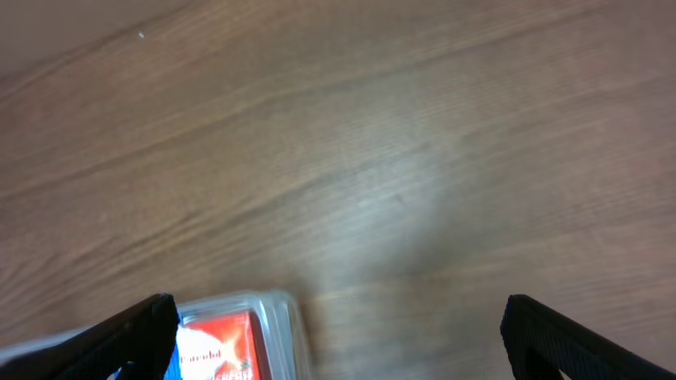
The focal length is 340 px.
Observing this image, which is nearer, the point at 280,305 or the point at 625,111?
the point at 280,305

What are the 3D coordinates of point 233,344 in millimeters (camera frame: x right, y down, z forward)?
(-83, 128, 279)

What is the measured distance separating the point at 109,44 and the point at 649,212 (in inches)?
24.47

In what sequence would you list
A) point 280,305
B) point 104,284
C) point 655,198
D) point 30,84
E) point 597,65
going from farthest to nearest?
point 30,84
point 104,284
point 597,65
point 655,198
point 280,305

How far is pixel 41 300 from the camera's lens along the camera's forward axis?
405 millimetres

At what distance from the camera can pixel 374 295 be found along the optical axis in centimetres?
33.8

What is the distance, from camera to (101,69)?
1.420 ft

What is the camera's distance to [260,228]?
1.207 ft

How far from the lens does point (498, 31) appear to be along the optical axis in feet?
1.145

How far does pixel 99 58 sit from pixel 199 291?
0.326 meters

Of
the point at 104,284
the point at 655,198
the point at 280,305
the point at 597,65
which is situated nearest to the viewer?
the point at 280,305

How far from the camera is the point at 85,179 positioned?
41.6 cm

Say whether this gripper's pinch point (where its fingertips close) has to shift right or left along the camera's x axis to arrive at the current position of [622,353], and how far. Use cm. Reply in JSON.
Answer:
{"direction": "right", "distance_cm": 5.2}

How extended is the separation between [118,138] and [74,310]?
20.8cm

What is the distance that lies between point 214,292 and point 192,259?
45 mm

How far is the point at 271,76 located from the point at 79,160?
0.264 m

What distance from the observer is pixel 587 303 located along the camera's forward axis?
0.999 feet

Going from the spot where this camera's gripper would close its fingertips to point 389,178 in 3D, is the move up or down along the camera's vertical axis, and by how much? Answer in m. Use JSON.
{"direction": "up", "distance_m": 0.045}

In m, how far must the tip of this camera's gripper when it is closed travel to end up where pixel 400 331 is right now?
0.264

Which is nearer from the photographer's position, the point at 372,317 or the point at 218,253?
the point at 372,317

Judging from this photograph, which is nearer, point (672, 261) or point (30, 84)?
point (672, 261)

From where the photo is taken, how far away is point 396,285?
336 mm

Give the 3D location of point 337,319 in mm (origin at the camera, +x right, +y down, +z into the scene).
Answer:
(2, 131, 342)

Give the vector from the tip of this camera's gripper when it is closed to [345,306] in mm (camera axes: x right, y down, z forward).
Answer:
(11, 83, 247)

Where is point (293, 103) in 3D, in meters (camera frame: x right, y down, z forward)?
(-0.046, -0.094, 0.379)

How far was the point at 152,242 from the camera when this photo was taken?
389 mm

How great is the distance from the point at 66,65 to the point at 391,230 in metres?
0.467
